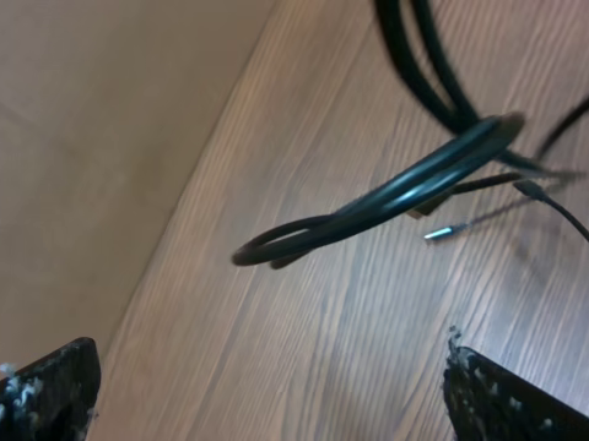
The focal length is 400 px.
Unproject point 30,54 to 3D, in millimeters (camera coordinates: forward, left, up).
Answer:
(354, 244, 153)

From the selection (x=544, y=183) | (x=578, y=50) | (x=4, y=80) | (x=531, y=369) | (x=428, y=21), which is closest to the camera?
(x=4, y=80)

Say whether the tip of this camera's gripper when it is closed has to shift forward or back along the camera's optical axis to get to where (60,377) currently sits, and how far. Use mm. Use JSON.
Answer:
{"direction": "back", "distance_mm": 18}

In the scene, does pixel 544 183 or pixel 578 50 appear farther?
pixel 578 50

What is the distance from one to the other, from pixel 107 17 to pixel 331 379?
45.9cm

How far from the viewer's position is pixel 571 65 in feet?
1.56

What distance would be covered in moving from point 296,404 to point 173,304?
210 mm

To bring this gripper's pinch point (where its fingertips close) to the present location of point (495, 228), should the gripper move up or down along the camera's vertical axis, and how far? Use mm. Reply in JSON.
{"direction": "up", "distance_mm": 25}

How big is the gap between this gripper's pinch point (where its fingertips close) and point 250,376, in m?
0.41

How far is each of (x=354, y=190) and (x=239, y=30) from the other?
0.31m

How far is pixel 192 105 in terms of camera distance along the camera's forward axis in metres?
0.56

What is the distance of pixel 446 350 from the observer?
0.42 meters

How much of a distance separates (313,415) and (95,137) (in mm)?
394

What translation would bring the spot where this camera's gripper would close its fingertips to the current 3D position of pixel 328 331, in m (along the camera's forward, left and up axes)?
(0.367, -0.044, -0.094)

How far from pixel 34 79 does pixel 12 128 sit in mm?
51

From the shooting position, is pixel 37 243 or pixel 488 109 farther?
pixel 488 109

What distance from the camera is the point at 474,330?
417 mm

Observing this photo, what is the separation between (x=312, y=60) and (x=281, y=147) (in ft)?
0.48

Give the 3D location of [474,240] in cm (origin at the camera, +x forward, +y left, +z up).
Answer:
(44.6, -19.7, -2.2)

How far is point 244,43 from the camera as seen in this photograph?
0.62 metres

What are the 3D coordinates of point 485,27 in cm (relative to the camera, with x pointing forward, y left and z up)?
(52.5, -24.8, 25.1)

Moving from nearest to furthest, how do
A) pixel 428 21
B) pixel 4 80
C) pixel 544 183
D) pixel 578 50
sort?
1. pixel 4 80
2. pixel 544 183
3. pixel 578 50
4. pixel 428 21

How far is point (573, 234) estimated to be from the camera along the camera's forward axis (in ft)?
1.37

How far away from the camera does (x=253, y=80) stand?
2.032ft

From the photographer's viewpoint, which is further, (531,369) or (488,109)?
(488,109)

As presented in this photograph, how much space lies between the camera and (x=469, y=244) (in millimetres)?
446

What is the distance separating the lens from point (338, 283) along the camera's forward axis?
1.562ft
